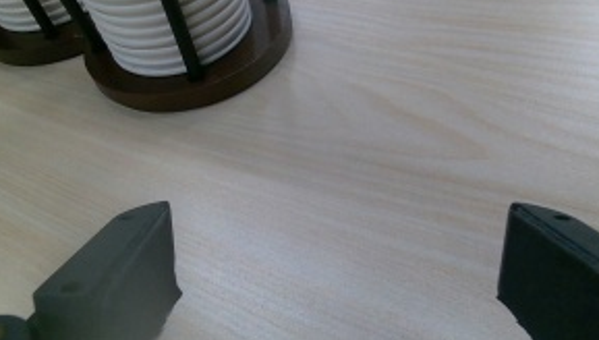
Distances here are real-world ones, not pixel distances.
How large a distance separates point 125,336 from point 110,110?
0.17 metres

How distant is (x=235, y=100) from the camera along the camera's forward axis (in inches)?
8.21

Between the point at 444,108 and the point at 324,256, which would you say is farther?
the point at 444,108

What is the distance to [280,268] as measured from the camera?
6.00 inches

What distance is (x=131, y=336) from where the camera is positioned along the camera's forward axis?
75 millimetres

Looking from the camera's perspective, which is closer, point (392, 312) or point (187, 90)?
point (392, 312)

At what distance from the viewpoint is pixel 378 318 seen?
0.451ft

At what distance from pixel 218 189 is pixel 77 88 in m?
0.11

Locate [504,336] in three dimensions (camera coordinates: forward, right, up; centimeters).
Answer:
(12.9, 6.0, -4.9)

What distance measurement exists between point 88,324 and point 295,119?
0.14 meters

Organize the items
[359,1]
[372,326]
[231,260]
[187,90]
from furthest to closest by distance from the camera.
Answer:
[359,1]
[187,90]
[231,260]
[372,326]

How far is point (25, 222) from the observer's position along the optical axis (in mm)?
180

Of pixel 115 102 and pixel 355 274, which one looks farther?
pixel 115 102

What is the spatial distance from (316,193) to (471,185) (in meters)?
0.06

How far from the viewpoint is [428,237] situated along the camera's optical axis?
0.15 m

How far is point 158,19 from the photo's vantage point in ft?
0.61

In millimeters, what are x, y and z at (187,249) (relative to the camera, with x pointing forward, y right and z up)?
(162, -41, -29)

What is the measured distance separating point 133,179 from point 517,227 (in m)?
0.15

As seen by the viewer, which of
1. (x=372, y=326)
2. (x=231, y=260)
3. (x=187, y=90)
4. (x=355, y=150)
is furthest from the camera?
(x=187, y=90)

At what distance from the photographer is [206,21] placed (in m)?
0.20

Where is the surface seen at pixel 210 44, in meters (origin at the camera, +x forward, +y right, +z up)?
(0.203, -0.040, 0.055)

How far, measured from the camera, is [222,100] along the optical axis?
0.21 m
